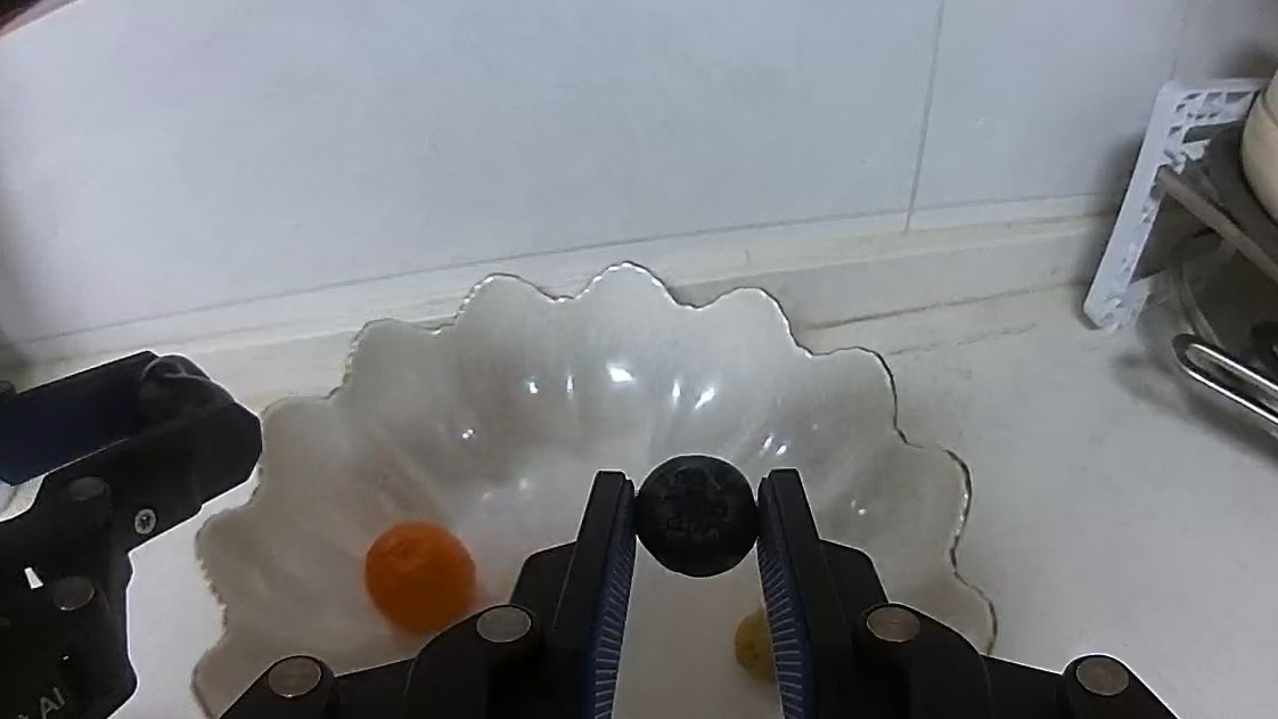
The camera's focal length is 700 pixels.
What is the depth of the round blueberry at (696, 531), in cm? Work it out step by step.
Actual span ≈ 2.1 cm
Edges: (696, 455), (696, 577)
Span in pixels = 577 - 455 = 122 px
Distance from the camera = focal length * actual span / span in pixels = 700 * 2.1 / 122 = 12.0 cm
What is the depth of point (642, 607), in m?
0.257
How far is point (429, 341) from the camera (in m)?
0.301
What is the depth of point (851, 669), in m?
0.068
